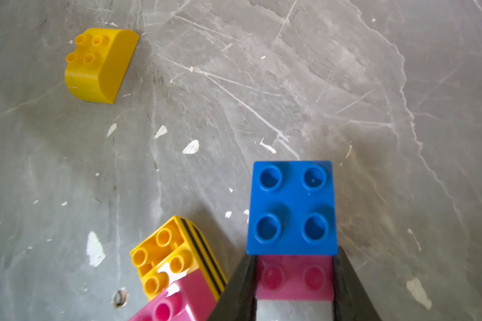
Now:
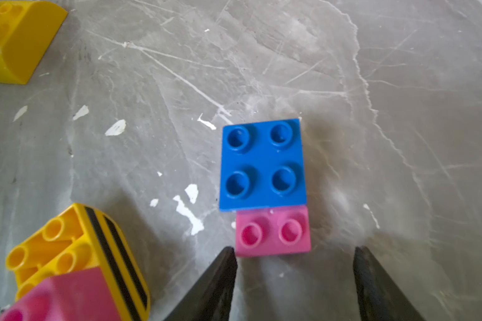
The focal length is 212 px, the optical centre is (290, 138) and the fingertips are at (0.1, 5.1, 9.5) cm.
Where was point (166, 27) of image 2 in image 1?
[227, 54]
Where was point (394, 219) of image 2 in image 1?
[435, 244]
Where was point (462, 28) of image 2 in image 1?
out of view
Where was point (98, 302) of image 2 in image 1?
[204, 296]
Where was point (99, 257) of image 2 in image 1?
[198, 261]
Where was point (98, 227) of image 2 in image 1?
[191, 236]
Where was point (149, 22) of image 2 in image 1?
[211, 48]
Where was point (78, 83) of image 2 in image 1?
[155, 104]
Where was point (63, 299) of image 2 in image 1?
[188, 297]
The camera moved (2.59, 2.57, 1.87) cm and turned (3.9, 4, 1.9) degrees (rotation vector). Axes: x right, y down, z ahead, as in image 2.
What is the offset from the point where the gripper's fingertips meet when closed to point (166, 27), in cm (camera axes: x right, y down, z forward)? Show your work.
Same point in image 1: (227, 54)
Lens distortion: small
Corrected for the turn = (227, 54) rotated by (-3.9, -4, -1.9) degrees = (210, 71)
Disparity in x = 210 - 166 = 44 px
Pixels from centre = 210 - 290 = -80 px
Depth = (focal length * move right - pixels from centre * move ahead) / disparity = (212 * 2.59 - (-80) * 1.87) / 44 = (549.08 - (-149.6)) / 44 = 698.68 / 44 = 15.9 cm
Right of the camera ≈ -9.4 cm
Down from the camera ≈ -7.8 cm
From the fingertips = (right, down, depth) - fingertips = (-9.4, -7.8, 15.9) - (0.1, 5.1, 9.5) = (-9.5, -12.9, 6.4) cm
Between the fingers? no
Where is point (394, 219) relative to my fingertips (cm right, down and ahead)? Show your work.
Same point in image 1: (435, 244)
Lens distortion: small, but non-square pixels can throw off triangulation
Depth by eye ≈ 10.8 cm
Right of the camera ≈ 5.3 cm
Down from the camera ≈ 3.8 cm
From the fingertips = (right, down, depth) - fingertips = (5.3, 3.8, 10.8) - (0.1, 5.1, 9.5) = (5.2, -1.3, 1.3) cm
Between the fingers? no
